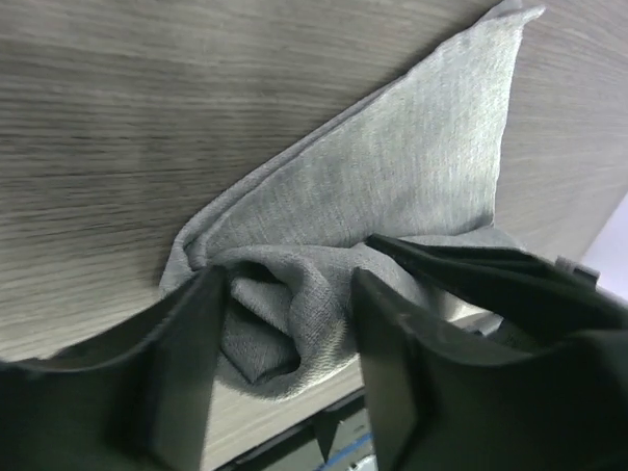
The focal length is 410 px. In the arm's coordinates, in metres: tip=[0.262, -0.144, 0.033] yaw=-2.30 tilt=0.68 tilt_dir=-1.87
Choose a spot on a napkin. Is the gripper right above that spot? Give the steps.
Napkin: pixel (399, 171)
Going straight down, the gripper lands at: (287, 273)
Offset right in the picture ≈ 0.080 m
Offset up in the picture ≈ 0.010 m
Picture right, in the arm's axes = (cos(yaw), sin(yaw)) = (cos(-2.30), sin(-2.30)) = (-0.666, -0.746)
Picture up, in the arm's axes = (-sin(yaw), cos(yaw)) = (0.746, -0.666)
Move = offset right × picture right + offset up × picture up = 0.080 × (-0.666, -0.746) + 0.010 × (0.746, -0.666) = (-0.046, -0.066) m
New position = tip + move = (0.262, -0.144) + (-0.046, -0.066) = (0.216, -0.210) m
Length of the move = √((-0.046)² + (-0.066)²) = 0.080 m
Lined up (within 0.02 m)? 0.080 ≥ 0.02, so no
